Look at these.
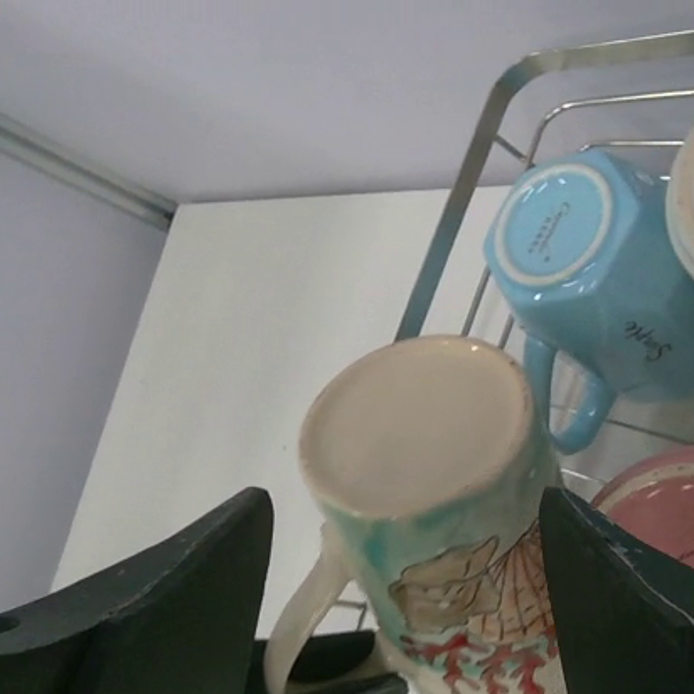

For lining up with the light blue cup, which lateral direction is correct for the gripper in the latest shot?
right

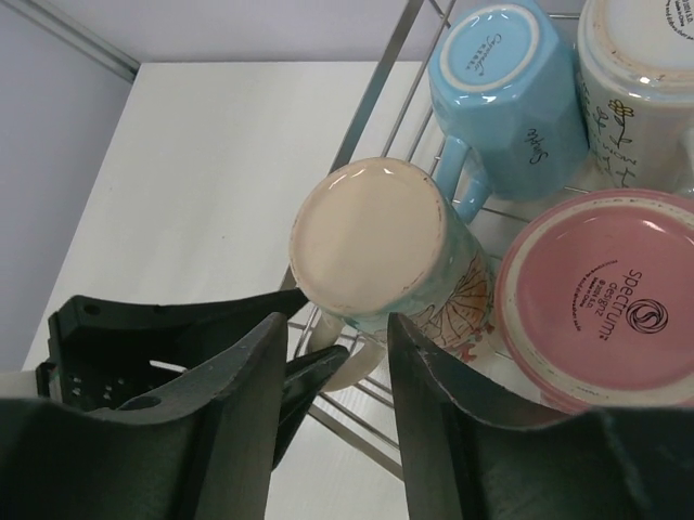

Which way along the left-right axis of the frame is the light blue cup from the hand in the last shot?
right

